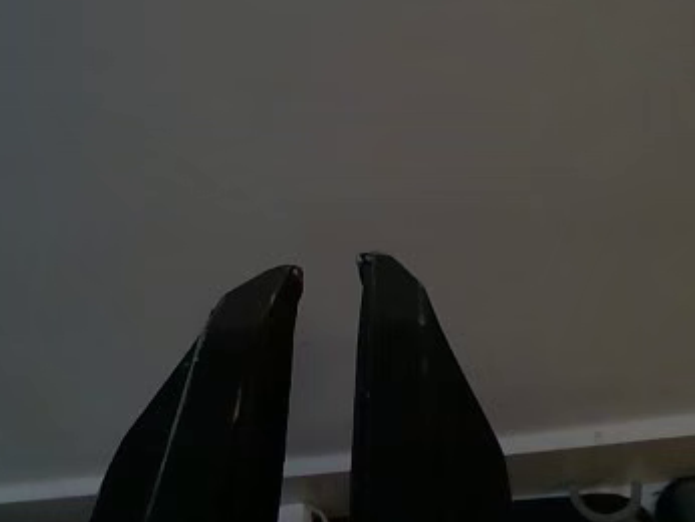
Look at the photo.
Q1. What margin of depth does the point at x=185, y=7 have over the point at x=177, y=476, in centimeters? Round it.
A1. 32 cm

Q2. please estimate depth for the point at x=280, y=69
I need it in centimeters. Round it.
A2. 42 cm

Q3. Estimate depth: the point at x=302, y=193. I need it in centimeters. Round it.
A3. 48 cm

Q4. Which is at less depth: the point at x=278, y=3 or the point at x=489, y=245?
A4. the point at x=278, y=3

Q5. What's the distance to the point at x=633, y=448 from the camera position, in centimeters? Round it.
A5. 67 cm

